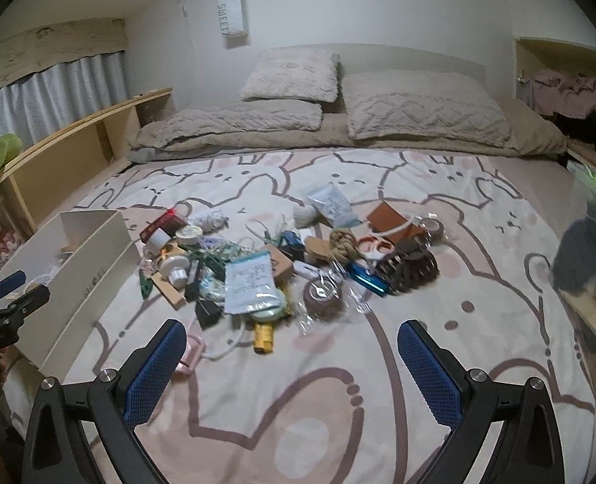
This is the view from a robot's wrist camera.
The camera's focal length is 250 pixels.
Please tell me whether the folded beige blanket at [335, 131] or the yellow bottle at [263, 336] is farther from the camera. Tell me briefly. Probably the folded beige blanket.
What's the 3D distance the folded beige blanket at [335, 131] to the spot at [242, 99]? Report lengths in meters. Tell me briefly. Around 0.428 m, point to point.
What's the distance to the spot at [286, 414] from the camera position? Report lengths in meters. Tell me briefly. Approximately 0.197 m.
From where the camera sits, does the spot at [180, 205] lie nearer than the spot at [411, 194]? Yes or no? no
please estimate depth for the spot at [242, 99]
Report lengths in meters. Tell me briefly. 0.903 m from the camera.
